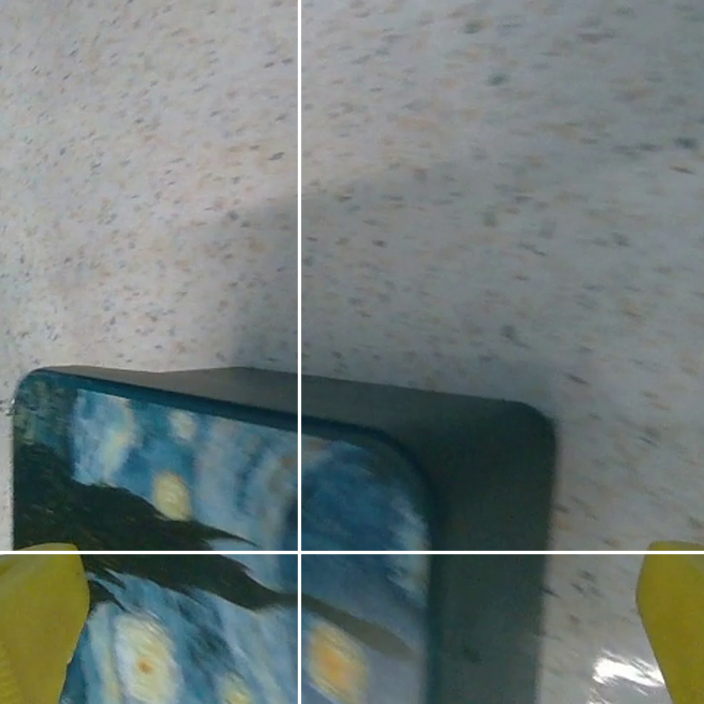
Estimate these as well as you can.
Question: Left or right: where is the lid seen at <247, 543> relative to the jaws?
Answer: left

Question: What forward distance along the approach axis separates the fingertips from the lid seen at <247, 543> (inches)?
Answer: 0.5

